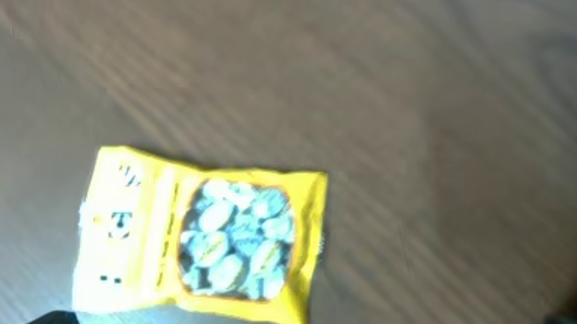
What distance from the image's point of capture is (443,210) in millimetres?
355

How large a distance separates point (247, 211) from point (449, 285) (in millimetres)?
152

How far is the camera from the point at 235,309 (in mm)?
327

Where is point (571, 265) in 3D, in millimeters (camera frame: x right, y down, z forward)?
(203, 75, 342)

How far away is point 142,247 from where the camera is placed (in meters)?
0.34

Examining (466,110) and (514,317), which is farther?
(466,110)

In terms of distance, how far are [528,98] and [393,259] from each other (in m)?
0.16

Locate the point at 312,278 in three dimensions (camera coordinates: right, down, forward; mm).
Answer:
(17, 82, 345)

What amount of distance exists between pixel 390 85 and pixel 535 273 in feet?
0.57

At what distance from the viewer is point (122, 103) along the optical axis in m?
0.38

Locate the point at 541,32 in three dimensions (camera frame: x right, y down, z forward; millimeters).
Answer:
(203, -104, 385)

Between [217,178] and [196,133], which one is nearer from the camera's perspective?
[217,178]

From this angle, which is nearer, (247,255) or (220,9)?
(247,255)

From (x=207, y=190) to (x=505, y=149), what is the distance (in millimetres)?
223

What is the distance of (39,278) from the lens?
35.3 centimetres

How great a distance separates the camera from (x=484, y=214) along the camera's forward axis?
35.3 centimetres

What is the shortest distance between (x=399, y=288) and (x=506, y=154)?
13.0 cm

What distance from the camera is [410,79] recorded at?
38.0 cm

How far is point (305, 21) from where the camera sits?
39.4 cm

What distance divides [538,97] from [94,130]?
1.125 ft

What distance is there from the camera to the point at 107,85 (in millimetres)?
385
